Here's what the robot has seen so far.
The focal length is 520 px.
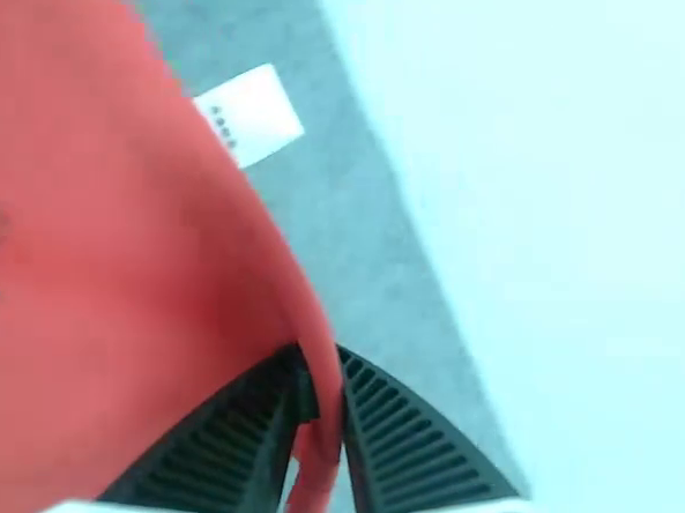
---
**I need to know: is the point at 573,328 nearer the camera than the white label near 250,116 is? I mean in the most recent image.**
Nope.

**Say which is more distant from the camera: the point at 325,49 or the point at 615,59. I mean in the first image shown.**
That's the point at 325,49.

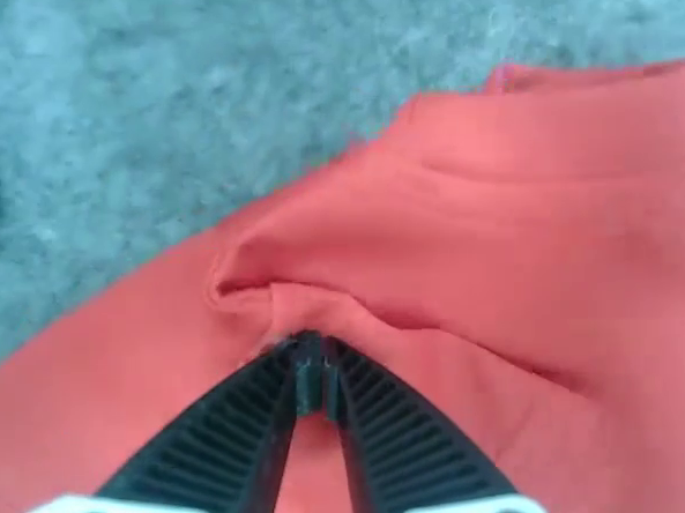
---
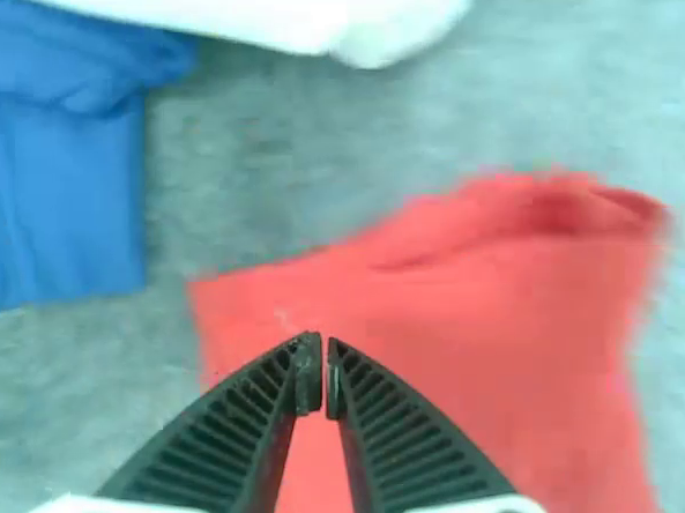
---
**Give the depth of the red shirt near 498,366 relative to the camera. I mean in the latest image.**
Estimated at 7.8 in.

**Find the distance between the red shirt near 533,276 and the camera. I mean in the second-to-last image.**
It's 5.1 in away.

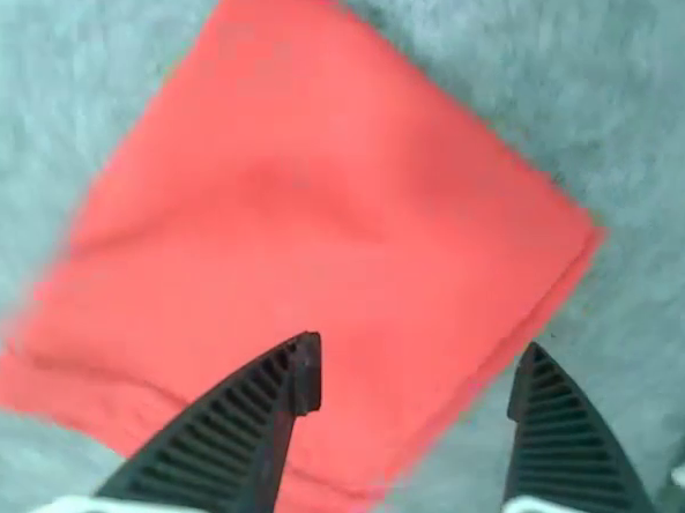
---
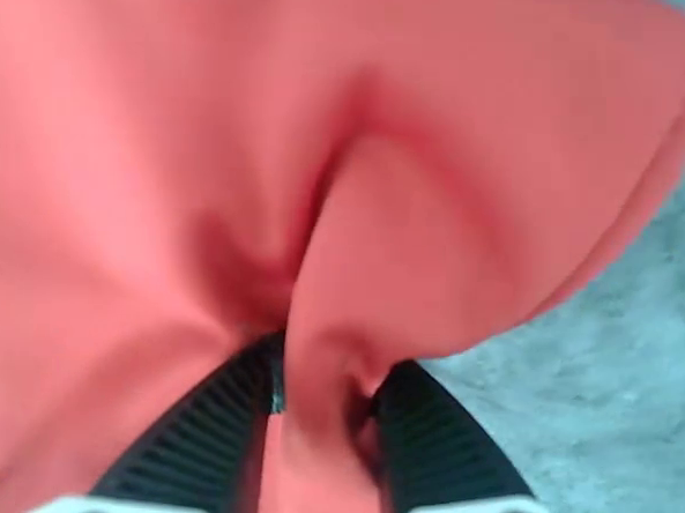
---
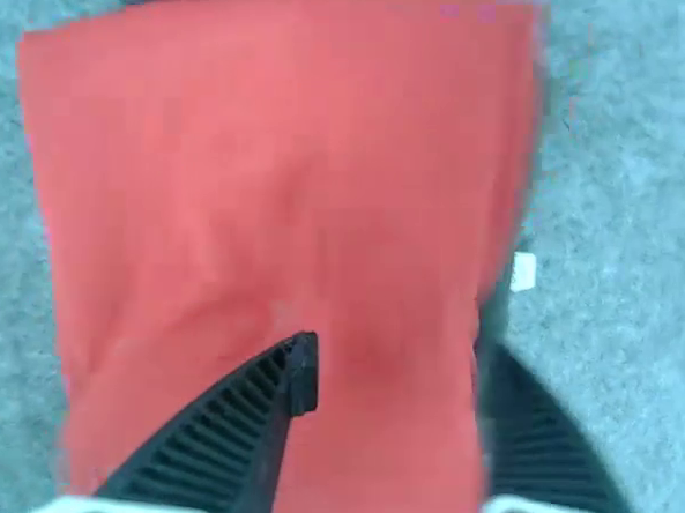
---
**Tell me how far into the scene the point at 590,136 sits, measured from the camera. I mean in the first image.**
The point at 590,136 sits about 11.8 in away.

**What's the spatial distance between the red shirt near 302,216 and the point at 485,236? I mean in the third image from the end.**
The distance is about 2.7 in.

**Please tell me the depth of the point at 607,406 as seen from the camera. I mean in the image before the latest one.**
That's 4.9 in.

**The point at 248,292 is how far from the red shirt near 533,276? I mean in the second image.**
2.7 in or so.

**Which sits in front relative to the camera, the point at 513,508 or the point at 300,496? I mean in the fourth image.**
The point at 513,508 is nearer.

